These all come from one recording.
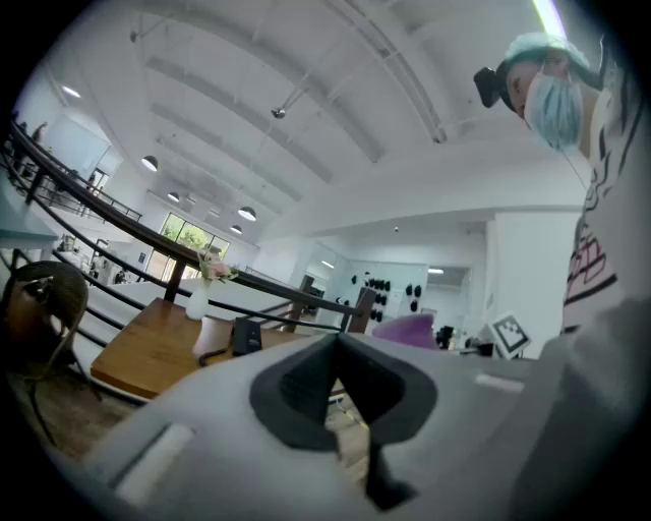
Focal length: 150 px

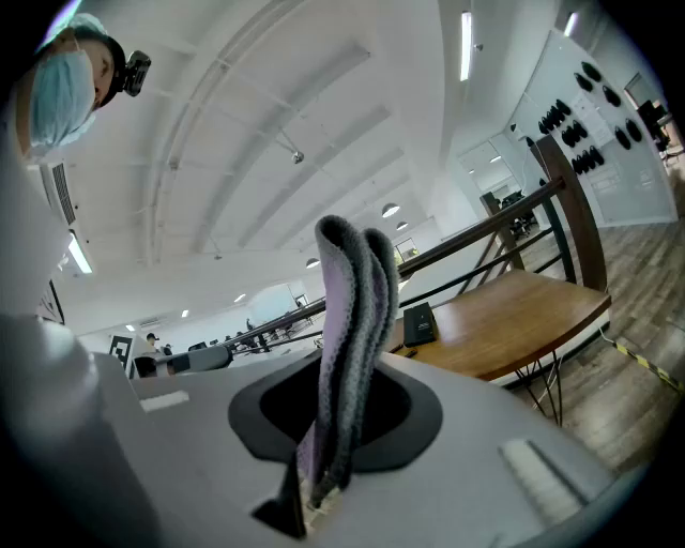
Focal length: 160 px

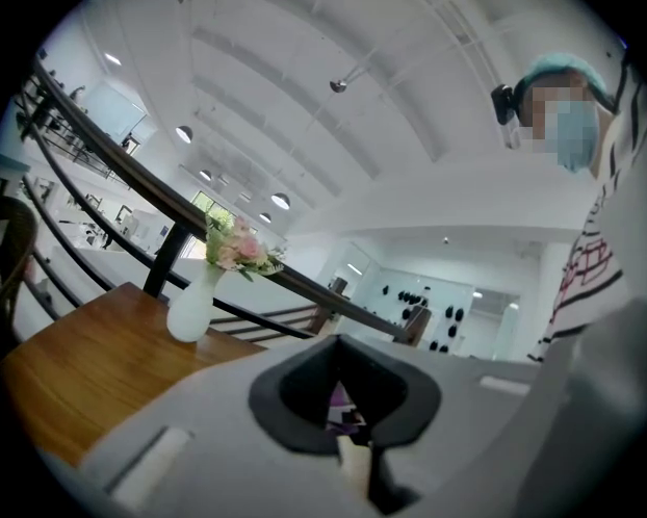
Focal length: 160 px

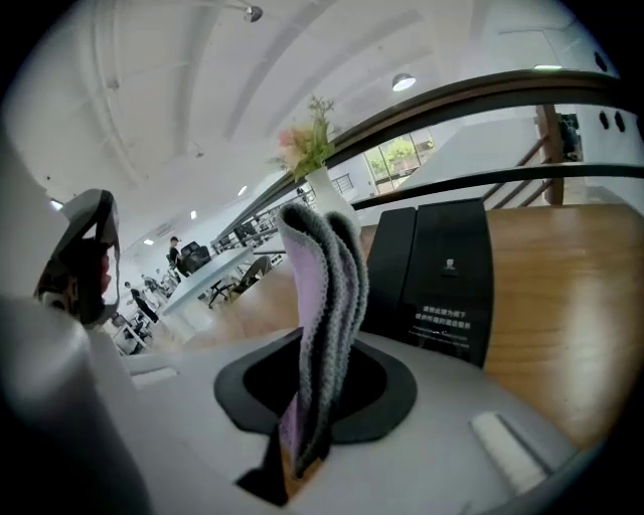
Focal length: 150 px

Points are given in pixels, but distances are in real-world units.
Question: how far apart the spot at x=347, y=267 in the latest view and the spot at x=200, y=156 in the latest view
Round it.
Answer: roughly 20ft

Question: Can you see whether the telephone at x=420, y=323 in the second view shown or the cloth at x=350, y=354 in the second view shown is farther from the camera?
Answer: the telephone

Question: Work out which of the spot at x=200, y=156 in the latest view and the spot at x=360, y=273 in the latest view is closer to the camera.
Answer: the spot at x=360, y=273 in the latest view

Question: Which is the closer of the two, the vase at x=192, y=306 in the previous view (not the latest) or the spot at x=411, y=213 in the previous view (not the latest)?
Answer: the vase at x=192, y=306 in the previous view (not the latest)

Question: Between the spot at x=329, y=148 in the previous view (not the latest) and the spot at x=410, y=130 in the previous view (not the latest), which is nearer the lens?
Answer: the spot at x=410, y=130 in the previous view (not the latest)

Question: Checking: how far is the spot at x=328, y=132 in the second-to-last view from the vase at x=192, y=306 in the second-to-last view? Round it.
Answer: roughly 13ft

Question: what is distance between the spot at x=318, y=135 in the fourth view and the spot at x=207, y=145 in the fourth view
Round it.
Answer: roughly 18ft

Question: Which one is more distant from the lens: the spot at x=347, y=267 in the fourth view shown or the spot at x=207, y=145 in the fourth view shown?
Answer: the spot at x=207, y=145 in the fourth view shown

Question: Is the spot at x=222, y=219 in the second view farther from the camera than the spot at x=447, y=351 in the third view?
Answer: yes

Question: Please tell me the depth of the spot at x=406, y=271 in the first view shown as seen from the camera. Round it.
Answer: roughly 14ft

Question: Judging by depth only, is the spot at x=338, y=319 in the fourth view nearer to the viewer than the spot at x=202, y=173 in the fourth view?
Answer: yes

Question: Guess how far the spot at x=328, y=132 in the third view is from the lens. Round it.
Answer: roughly 10ft

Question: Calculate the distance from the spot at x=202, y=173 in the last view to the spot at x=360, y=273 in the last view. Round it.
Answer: roughly 21ft

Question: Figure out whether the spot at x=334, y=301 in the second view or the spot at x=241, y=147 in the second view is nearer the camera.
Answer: the spot at x=334, y=301 in the second view

